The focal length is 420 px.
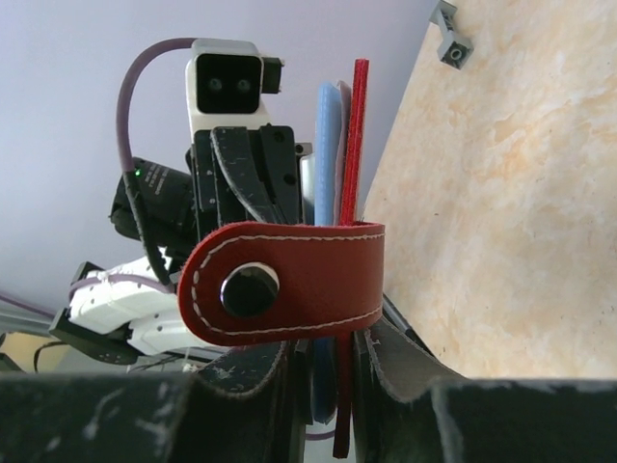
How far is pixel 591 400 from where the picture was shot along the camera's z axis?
0.102 ft

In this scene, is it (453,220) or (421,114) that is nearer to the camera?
(453,220)

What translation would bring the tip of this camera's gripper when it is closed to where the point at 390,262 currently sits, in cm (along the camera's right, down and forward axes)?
(11.0, 2.3, 44.1)

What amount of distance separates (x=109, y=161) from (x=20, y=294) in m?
0.288

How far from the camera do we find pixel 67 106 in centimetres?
69.0

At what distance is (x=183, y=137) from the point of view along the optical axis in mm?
727

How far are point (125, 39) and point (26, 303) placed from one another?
1.597 ft

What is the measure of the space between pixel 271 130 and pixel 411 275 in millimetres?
324

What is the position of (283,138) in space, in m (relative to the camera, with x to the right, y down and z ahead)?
(-0.015, -0.059, 0.265)

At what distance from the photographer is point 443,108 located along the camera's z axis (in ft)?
1.837

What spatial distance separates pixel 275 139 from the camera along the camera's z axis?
0.265 m

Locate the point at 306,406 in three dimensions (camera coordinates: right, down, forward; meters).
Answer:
(0.000, 0.045, 0.106)

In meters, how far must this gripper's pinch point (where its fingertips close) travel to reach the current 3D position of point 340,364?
0.046

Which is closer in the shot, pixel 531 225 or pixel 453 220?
pixel 531 225

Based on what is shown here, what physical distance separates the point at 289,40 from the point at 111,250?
0.478 m

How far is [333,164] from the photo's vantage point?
0.353 ft

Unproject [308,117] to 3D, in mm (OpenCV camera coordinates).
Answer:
(2, -204, 750)

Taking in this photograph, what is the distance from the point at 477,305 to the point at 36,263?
0.730 m

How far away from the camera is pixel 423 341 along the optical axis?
45.4 centimetres

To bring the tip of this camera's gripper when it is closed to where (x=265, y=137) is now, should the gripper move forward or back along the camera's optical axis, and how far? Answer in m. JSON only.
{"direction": "forward", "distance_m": 0.111}

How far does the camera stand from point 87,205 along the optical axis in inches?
29.00

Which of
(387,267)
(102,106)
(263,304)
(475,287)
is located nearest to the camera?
(263,304)

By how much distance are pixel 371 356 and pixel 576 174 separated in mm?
310

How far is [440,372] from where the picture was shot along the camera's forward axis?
0.242 feet

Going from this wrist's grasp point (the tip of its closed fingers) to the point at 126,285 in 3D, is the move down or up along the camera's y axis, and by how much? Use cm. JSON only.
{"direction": "down", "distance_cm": 3.6}

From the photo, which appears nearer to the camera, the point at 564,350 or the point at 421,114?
the point at 564,350

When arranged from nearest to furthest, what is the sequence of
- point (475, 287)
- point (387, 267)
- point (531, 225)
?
point (531, 225) → point (475, 287) → point (387, 267)
